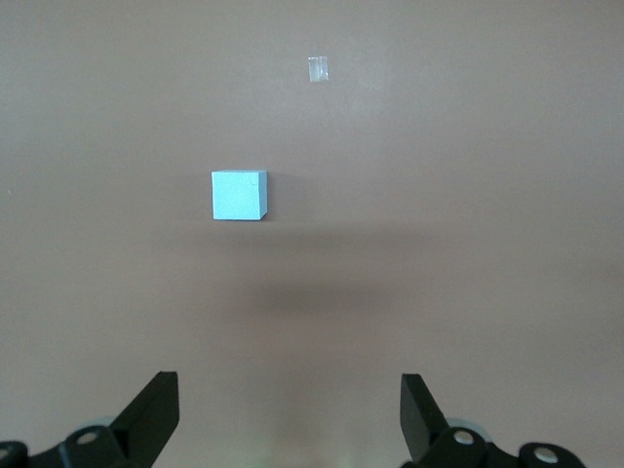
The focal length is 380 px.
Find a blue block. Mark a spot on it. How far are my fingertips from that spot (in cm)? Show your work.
Where the fingertips would meet: pixel (291, 381), depth ≈ 16.4 cm
Blue block: pixel (239, 190), depth ≈ 46.8 cm
Ahead = object depth - fingertip depth = 46.8 - 16.4 = 30.4 cm
Right of the fingertips ≈ -8.3 cm
Down from the fingertips ≈ -12.1 cm
Distance = √(ahead² + right² + down²) = √(30.4² + (-8.3)² + (-12.1)²) = 33.8 cm
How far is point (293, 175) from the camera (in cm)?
52.4
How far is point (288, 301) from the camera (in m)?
0.572
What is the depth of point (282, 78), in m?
0.492
